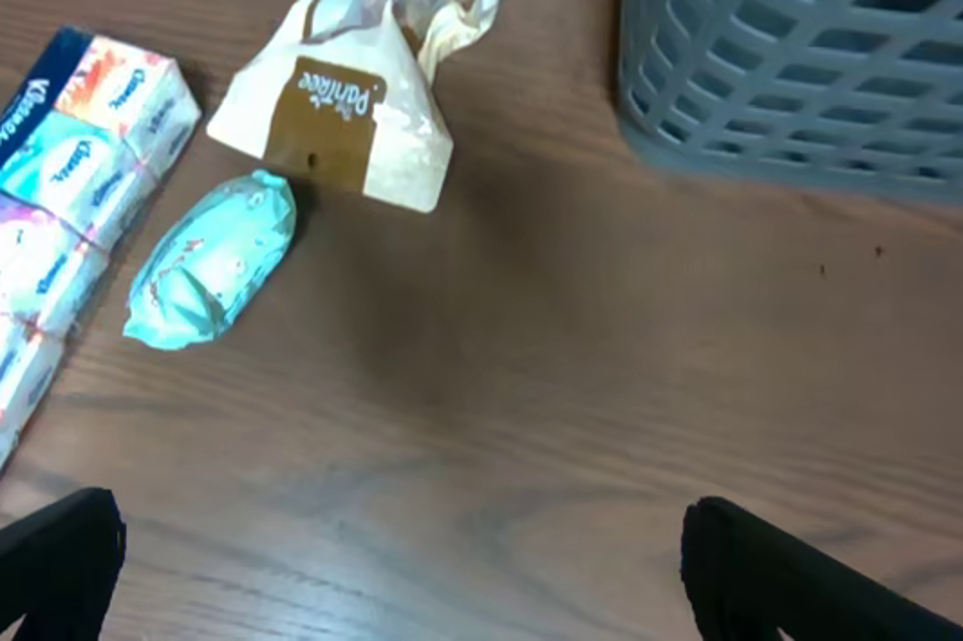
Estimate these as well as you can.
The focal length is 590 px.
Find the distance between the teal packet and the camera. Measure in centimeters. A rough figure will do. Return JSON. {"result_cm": 30}
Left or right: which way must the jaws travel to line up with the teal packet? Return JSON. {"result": "left"}
